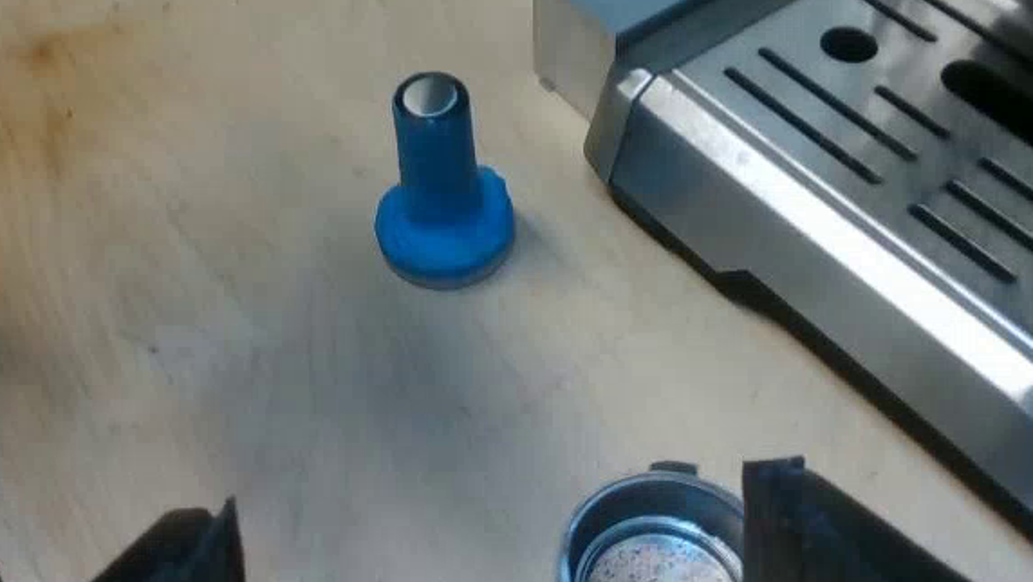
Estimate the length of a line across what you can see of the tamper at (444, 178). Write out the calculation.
Actual size: about 7.6 cm
Endpoints: (444, 73), (444, 288)
Size in the image = 288 - 73 = 215 px
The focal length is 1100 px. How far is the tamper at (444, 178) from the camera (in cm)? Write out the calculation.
Distance = focal length * actual size / size in the image = 1100 * 7.6 / 215 = 38.9 cm
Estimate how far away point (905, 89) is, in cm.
36.3
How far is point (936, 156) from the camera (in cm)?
34.5
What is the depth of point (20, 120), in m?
0.464
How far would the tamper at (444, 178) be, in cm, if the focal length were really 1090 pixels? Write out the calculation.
Distance = focal length * actual size / size in the image = 1090 * 7.6 / 215 = 38.5 cm
